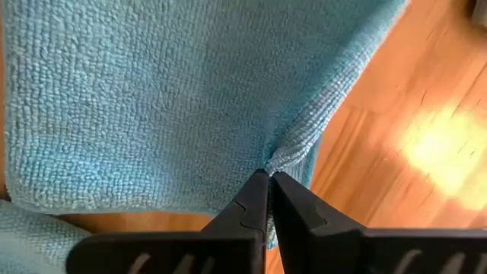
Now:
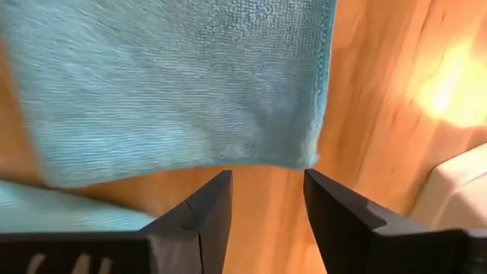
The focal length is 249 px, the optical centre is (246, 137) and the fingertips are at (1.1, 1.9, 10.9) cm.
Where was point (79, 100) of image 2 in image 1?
[77, 114]
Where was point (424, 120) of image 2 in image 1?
[434, 195]
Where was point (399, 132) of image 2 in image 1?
[408, 201]
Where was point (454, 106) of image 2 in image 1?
[466, 188]
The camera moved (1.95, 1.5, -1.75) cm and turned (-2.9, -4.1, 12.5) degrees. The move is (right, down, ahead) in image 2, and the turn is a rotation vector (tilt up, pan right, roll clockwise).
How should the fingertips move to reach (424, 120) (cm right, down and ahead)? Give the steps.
Same point in image 1: (434, 195)
Lens distortion: small
Without the rotation = (434, 195) rotated by (2.9, 4.1, -12.5) degrees = (470, 139)
Parallax in x = 470 - 424 = 46 px
Pixels from centre = 470 - 246 = 224 px
Depth = (focal length * move right - pixels from centre * move ahead) / parallax = (249 * 1.95 - 224 * (-1.75)) / 46 = (485.55 - (-392)) / 46 = 877.55 / 46 = 19.1 cm
Right of the camera = (x - centre x) * depth / focal length = (424 - 246) * 19.1 / 249 = 13.7 cm
Down from the camera = (y - centre y) * depth / focal length = (120 - 137) * 19.1 / 249 = -1.3 cm
Offset = (right, down, depth) - fingertips = (13.7, -1.3, 19.1) - (1.1, 1.9, 10.9) = (12.6, -3.2, 8.2) cm
Is that point where the fingertips would close? no
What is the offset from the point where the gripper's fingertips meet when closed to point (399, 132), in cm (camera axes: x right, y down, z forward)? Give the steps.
Same point in image 1: (408, 201)
Lens distortion: small
Without the rotation = (408, 201) rotated by (2.9, 4.1, -12.5) degrees = (442, 151)
Parallax in x = 442 - 399 = 43 px
Pixels from centre = 442 - 246 = 196 px
Depth = (focal length * move right - pixels from centre * move ahead) / parallax = (249 * 1.95 - 196 * (-1.75)) / 43 = (485.55 - (-343)) / 43 = 828.55 / 43 = 19.3 cm
Right of the camera = (x - centre x) * depth / focal length = (399 - 246) * 19.3 / 249 = 11.9 cm
Down from the camera = (y - centre y) * depth / focal length = (132 - 137) * 19.3 / 249 = -0.4 cm
Offset = (right, down, depth) - fingertips = (11.9, -0.4, 19.3) - (1.1, 1.9, 10.9) = (10.8, -2.3, 8.4) cm
Is that point where the fingertips would close? no
